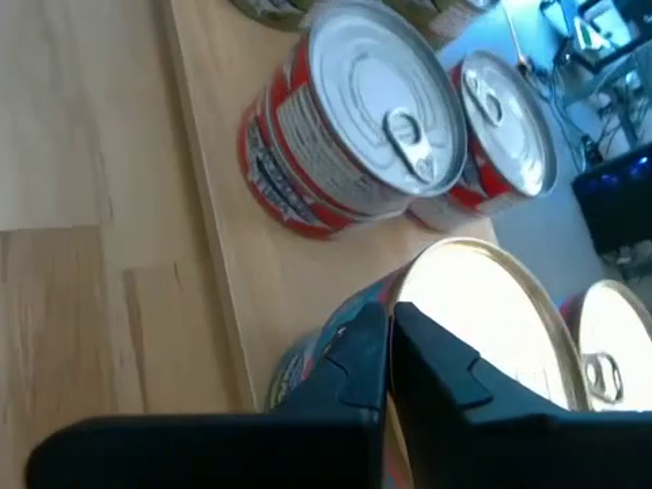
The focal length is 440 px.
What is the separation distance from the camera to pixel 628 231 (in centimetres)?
223.4

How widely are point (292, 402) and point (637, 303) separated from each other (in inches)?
8.17

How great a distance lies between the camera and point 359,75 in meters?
0.170

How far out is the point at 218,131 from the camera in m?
0.204

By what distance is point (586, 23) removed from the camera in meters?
3.016

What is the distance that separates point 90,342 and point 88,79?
0.129 metres

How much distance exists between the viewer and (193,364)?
21.0cm

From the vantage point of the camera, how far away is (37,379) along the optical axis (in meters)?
0.177

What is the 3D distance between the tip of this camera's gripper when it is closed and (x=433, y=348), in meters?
0.030

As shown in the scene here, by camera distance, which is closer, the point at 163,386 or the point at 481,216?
the point at 163,386

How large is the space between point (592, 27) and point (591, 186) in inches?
57.10

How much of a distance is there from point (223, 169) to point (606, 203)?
265.4 centimetres

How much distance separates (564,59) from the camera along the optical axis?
9.485 feet

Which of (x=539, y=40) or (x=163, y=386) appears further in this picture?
(x=539, y=40)

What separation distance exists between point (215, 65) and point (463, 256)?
152 mm

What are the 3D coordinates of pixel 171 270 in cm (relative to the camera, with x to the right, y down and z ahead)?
(-7.4, 1.3, 21.8)

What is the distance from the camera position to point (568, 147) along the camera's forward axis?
2.513 m

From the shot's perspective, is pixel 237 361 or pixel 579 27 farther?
pixel 579 27

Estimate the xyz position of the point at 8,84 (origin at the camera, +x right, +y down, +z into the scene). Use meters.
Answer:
(-0.141, -0.071, 0.204)

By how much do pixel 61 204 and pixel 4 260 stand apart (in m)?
0.032

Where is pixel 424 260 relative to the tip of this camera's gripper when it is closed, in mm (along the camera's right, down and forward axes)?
(11, -14, 16)

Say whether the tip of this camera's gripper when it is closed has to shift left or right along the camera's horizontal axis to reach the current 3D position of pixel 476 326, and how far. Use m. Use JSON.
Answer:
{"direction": "right", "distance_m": 0.029}

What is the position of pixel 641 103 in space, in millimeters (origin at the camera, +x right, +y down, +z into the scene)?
(1953, -870, 2594)

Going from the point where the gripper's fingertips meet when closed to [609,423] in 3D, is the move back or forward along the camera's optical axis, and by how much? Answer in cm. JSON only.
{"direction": "back", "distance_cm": 7.4}

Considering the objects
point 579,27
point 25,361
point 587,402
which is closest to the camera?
point 587,402

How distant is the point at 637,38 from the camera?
2.626m

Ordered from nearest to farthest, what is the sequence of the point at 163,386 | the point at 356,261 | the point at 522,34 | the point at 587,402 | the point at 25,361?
1. the point at 587,402
2. the point at 25,361
3. the point at 163,386
4. the point at 356,261
5. the point at 522,34
